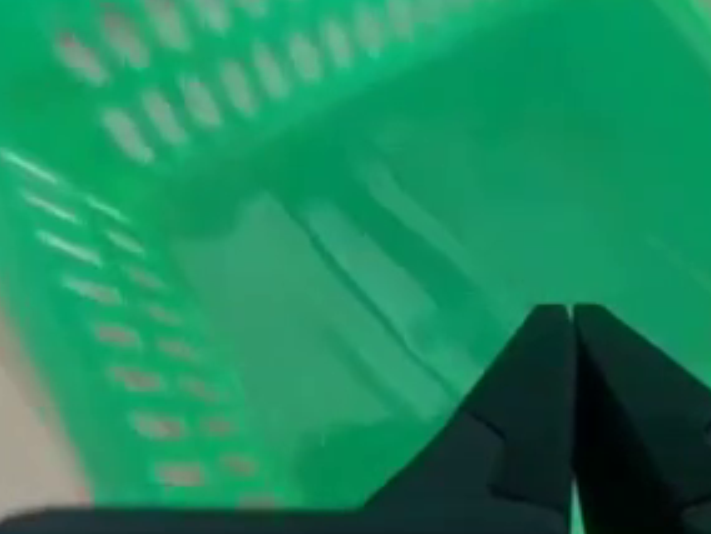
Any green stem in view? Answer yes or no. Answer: No
Any open green basket in view? Answer yes or no. Answer: Yes
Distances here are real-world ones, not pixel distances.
How far is pixel 422,123 located from pixel 709,310? Answer: It's about 12.7 cm.
